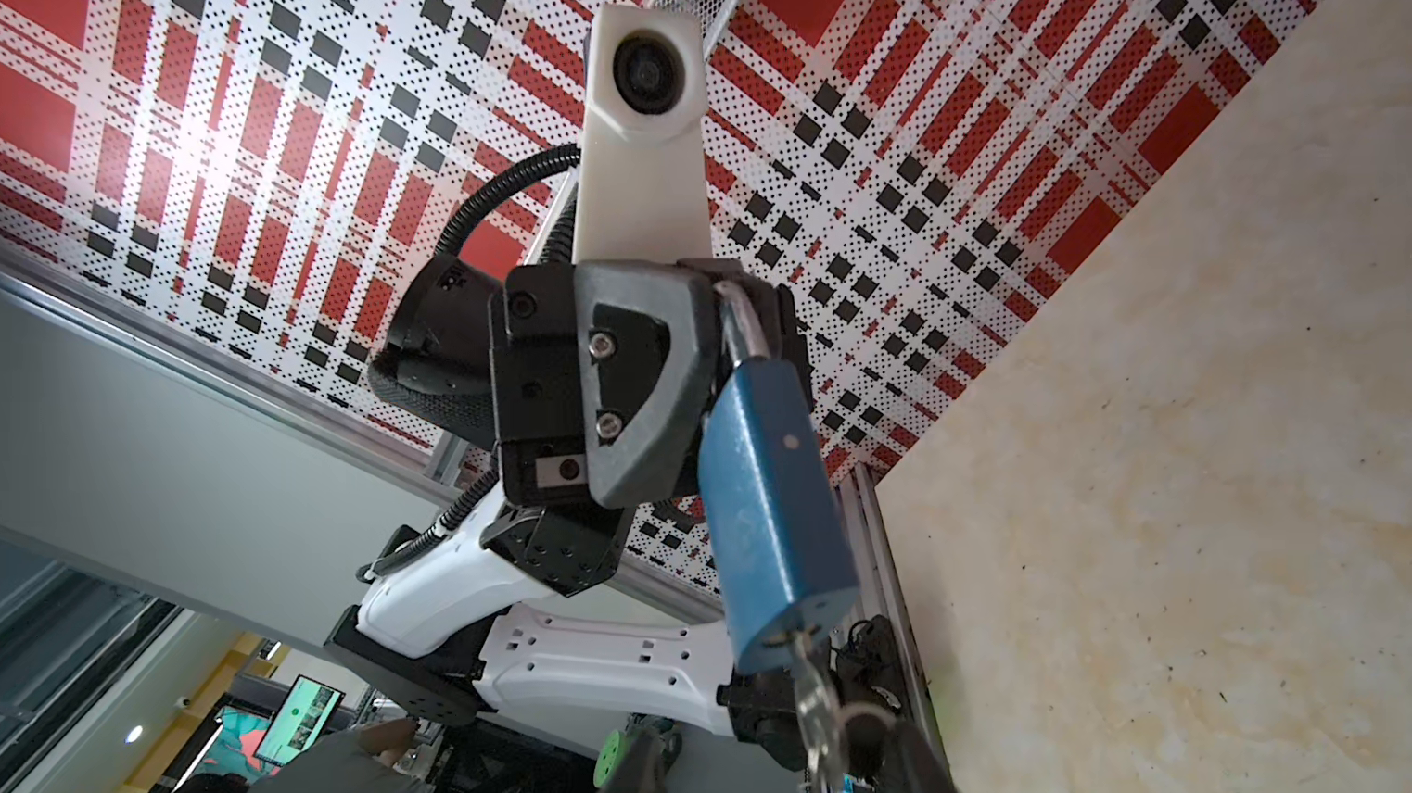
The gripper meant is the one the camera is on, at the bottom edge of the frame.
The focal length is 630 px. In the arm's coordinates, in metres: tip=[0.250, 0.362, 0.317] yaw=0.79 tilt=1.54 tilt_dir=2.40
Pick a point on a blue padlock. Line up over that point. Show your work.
Blue padlock: pixel (787, 576)
Going straight down, the gripper lands: below the picture
Error right in the picture ≈ 0.024 m
Error up in the picture ≈ 0.010 m
Picture right, in the arm's axes = (cos(yaw), sin(yaw)) = (cos(0.79), sin(0.79)) = (0.704, 0.710)
Picture up, in the arm's axes = (-sin(yaw), cos(yaw)) = (-0.710, 0.704)
Move = error right · picture right + error up · picture up = 0.024 · (0.704, 0.710) + 0.010 · (-0.710, 0.704) = (0.010, 0.024) m
New position = tip + move = (0.250, 0.362) + (0.010, 0.024) = (0.260, 0.386) m
Distance to move = √(0.010² + 0.024²) = 0.026 m
Lined up before moving (within 0.02 m)? 0.026 ≥ 0.02, so no
